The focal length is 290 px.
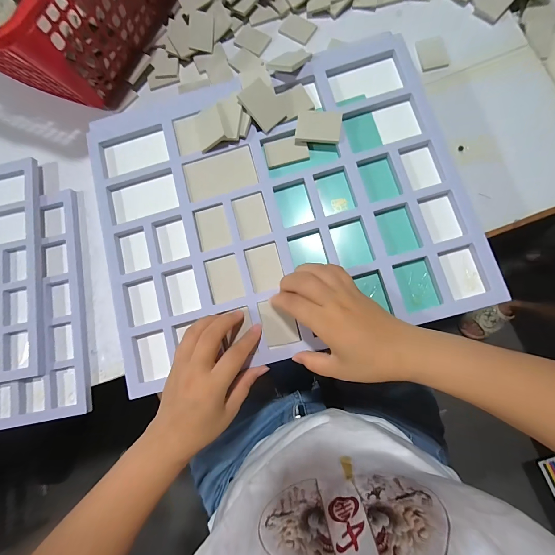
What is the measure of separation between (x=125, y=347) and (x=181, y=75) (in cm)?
45.7

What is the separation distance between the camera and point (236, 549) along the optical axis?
0.662 ft

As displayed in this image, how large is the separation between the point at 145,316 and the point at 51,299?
0.222 metres

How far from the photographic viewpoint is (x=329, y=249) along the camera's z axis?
0.336m

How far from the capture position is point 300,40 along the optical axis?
0.484m

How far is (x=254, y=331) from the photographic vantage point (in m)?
0.313

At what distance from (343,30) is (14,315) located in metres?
0.706

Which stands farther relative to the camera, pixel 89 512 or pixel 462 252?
pixel 462 252

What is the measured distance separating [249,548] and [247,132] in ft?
1.321

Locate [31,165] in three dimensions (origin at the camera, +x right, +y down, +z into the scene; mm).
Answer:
(-409, -186, 480)

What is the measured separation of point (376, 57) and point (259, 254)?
29.8 centimetres

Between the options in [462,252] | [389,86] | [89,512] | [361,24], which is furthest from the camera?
[361,24]

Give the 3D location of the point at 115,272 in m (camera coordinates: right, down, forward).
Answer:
(-0.199, -0.006, 0.355)

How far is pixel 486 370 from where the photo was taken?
24.9 cm

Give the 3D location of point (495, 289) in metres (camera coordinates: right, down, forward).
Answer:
(0.230, 0.012, 0.305)

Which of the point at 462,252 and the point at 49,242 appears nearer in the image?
the point at 462,252

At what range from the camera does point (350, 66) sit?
37.5 centimetres

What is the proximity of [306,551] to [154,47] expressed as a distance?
2.265 feet

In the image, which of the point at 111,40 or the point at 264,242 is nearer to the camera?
the point at 264,242

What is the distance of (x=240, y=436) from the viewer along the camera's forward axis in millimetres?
447

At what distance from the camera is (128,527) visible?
264mm

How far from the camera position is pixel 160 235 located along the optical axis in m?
0.370

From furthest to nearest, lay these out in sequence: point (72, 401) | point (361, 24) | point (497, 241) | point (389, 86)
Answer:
point (497, 241) > point (361, 24) > point (72, 401) > point (389, 86)
